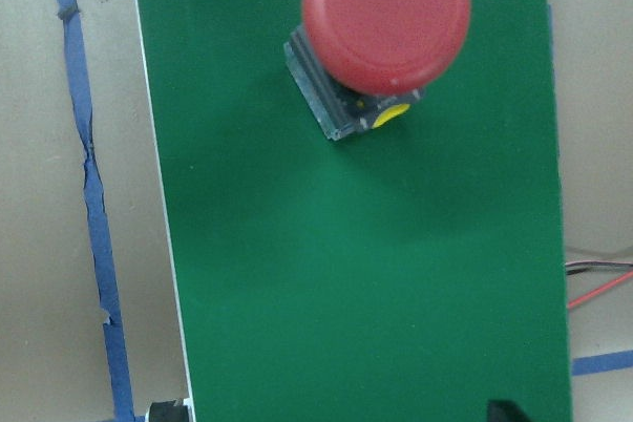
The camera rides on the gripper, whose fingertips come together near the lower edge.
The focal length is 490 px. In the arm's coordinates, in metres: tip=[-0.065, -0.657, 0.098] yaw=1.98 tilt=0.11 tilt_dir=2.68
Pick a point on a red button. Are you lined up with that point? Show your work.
Red button: pixel (384, 39)
Going straight down, the gripper lands at: (324, 385)
Gap right in the picture ≈ 0.006 m
Gap up in the picture ≈ 0.105 m
Picture right, in the arm's axes = (cos(yaw), sin(yaw)) = (cos(1.98), sin(1.98)) = (-0.398, 0.917)
Picture up, in the arm's axes = (-sin(yaw), cos(yaw)) = (-0.917, -0.398)
Move = gap right × picture right + gap up × picture up = 0.006 × (-0.398, 0.917) + 0.105 × (-0.917, -0.398) = (-0.099, -0.036) m
Goal = tip + move = (-0.065, -0.657) + (-0.099, -0.036) = (-0.164, -0.693) m
Distance to move = √((-0.099)² + (-0.036)²) = 0.105 m
Lined up (within 0.02 m)? 0.105 ≥ 0.02, so no
